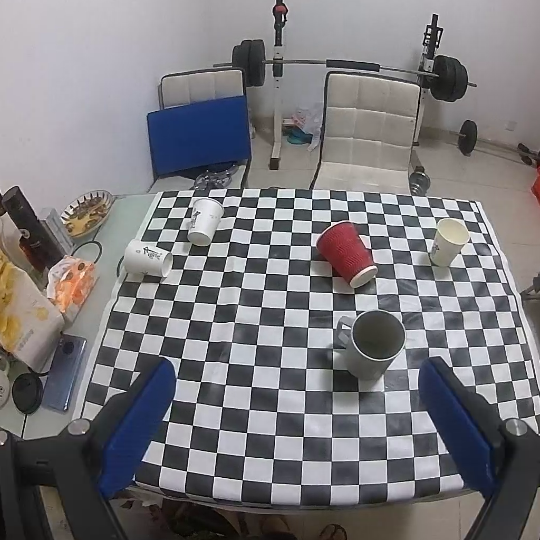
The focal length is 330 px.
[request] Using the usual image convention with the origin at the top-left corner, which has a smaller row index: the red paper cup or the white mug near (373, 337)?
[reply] the red paper cup
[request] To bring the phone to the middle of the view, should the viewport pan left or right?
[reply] left
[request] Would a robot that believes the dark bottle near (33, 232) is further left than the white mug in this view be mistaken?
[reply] no
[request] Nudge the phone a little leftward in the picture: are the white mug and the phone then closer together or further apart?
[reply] further apart
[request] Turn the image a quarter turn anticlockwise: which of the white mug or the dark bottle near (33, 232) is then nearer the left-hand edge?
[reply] the dark bottle
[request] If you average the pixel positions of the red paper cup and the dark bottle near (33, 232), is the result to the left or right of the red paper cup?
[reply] left
